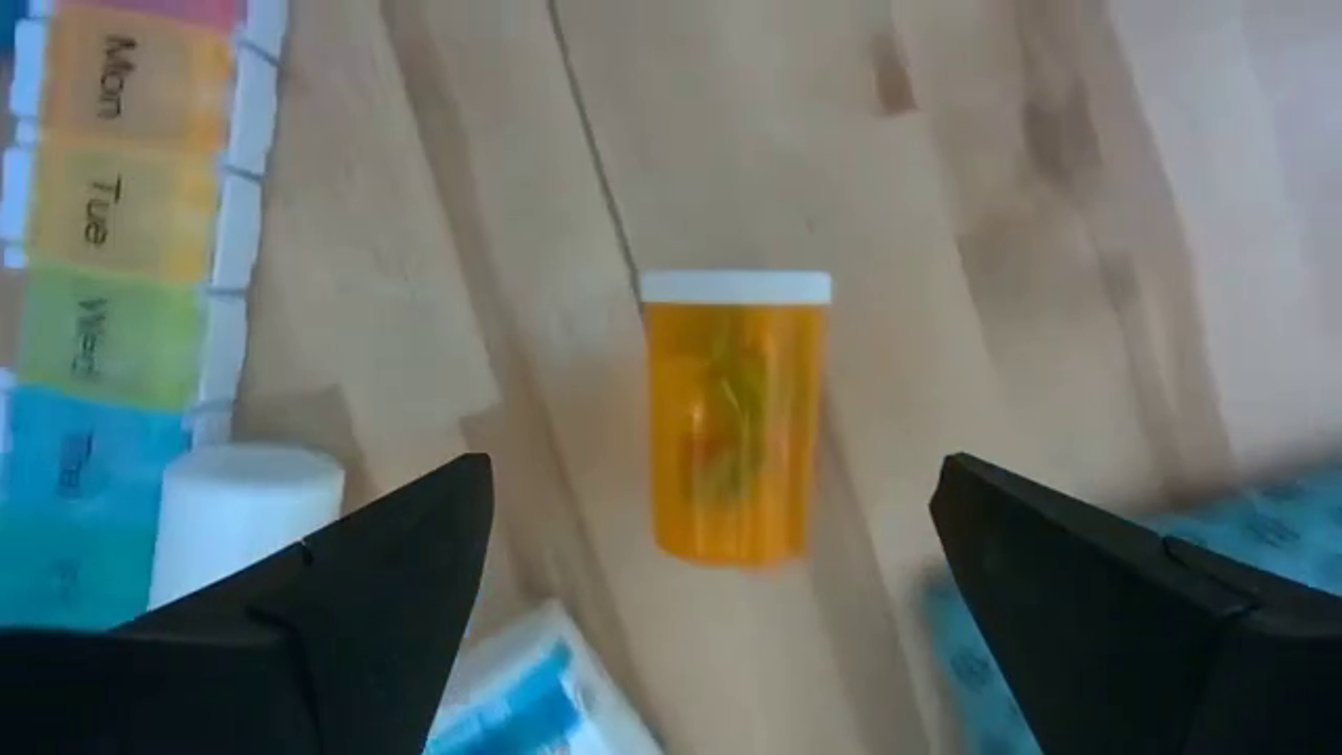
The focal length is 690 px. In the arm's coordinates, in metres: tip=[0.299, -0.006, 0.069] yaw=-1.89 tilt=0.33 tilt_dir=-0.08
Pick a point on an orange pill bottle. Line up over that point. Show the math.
Orange pill bottle: pixel (732, 416)
Going straight down, the gripper lands at: (731, 448)
Gap right in the image ≈ 0.001 m
Gap up in the image ≈ 0.008 m
Image right, in the arm's axes = (cos(yaw), sin(yaw)) = (cos(-1.89), sin(-1.89)) = (-0.314, -0.949)
Image up, in the arm's axes = (-sin(yaw), cos(yaw)) = (0.949, -0.314)
Move = gap right · image right + gap up · image up = 0.001 · (-0.314, -0.949) + 0.008 · (0.949, -0.314) = (0.007, -0.003) m
New position = tip + move = (0.299, -0.006) + (0.007, -0.003) = (0.306, -0.009) m
Length of the move = √(0.007² + (-0.003)²) = 0.008 m
Lined up already (within 0.02 m)? 0.008 < 0.02, so yes
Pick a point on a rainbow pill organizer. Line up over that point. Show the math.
Rainbow pill organizer: pixel (116, 252)
Going straight down, the gripper lands at: (731, 448)
Gap right in the image ≈ -0.159 m
Gap up in the image ≈ 0.048 m
Image right, in the arm's axes = (cos(yaw), sin(yaw)) = (cos(-1.89), sin(-1.89)) = (-0.314, -0.949)
Image up, in the arm's axes = (-sin(yaw), cos(yaw)) = (0.949, -0.314)
Move = gap right · image right + gap up · image up = -0.159 · (-0.314, -0.949) + 0.048 · (0.949, -0.314) = (0.095, 0.136) m
New position = tip + move = (0.299, -0.006) + (0.095, 0.136) = (0.394, 0.130) m
Length of the move = √(0.095² + 0.136²) = 0.166 m
Lined up already (within 0.02 m)? 0.166 ≥ 0.02, so no
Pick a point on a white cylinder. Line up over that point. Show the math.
White cylinder: pixel (237, 514)
Going straight down, the gripper lands at: (731, 448)
Gap right in the image ≈ -0.123 m
Gap up in the image ≈ -0.019 m
Image right, in the arm's axes = (cos(yaw), sin(yaw)) = (cos(-1.89), sin(-1.89)) = (-0.314, -0.949)
Image up, in the arm's axes = (-sin(yaw), cos(yaw)) = (0.949, -0.314)
Move = gap right · image right + gap up · image up = -0.123 · (-0.314, -0.949) + (-0.019) · (0.949, -0.314) = (0.021, 0.123) m
New position = tip + move = (0.299, -0.006) + (0.021, 0.123) = (0.320, 0.117) m
Length of the move = √(0.021² + 0.123²) = 0.125 m
Lined up already (within 0.02 m)? 0.125 ≥ 0.02, so no
